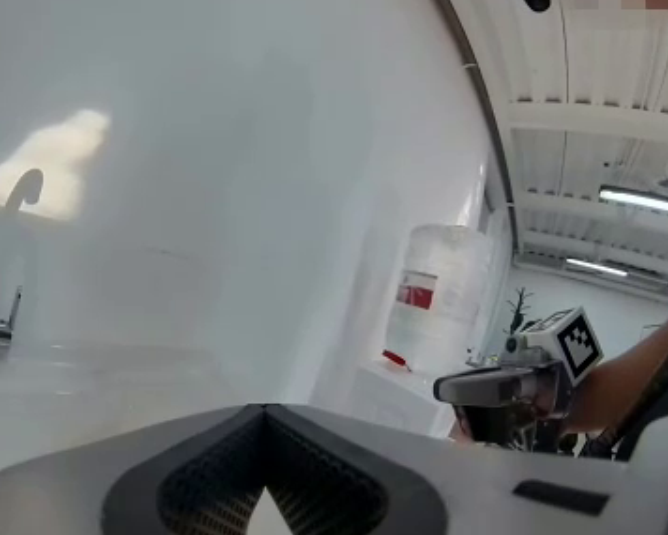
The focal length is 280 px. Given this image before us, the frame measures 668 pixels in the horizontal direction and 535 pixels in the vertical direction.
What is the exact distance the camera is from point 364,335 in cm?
122.7

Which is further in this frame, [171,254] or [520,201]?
[520,201]

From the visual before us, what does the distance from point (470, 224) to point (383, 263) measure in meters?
1.448

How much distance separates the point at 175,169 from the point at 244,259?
27.1 centimetres

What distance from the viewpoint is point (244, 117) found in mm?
587

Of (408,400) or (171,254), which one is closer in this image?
(171,254)

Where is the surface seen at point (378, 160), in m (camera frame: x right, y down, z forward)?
(0.173, -0.396, 1.047)

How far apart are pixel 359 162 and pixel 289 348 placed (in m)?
0.658

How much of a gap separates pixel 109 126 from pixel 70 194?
0.143 metres

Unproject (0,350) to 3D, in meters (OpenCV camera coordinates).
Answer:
(-0.540, 0.144, 0.258)

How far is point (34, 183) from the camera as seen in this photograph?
0.949ft

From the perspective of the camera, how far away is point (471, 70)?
181.7 centimetres

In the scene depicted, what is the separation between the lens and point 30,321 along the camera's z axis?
31.3 cm

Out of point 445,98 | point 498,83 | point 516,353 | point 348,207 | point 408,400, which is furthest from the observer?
point 498,83

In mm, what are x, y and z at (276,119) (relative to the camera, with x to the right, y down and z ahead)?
(-130, -375, 657)

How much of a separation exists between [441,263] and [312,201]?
1.355ft

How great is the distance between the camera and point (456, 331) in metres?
0.846

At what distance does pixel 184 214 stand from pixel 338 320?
677 mm

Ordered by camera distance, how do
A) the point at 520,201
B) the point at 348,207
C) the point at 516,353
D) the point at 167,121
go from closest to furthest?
the point at 516,353, the point at 167,121, the point at 348,207, the point at 520,201

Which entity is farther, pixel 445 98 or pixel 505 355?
pixel 445 98

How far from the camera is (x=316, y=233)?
33.45 inches

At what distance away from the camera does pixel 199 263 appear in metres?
0.573

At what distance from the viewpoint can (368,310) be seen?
3.943 feet
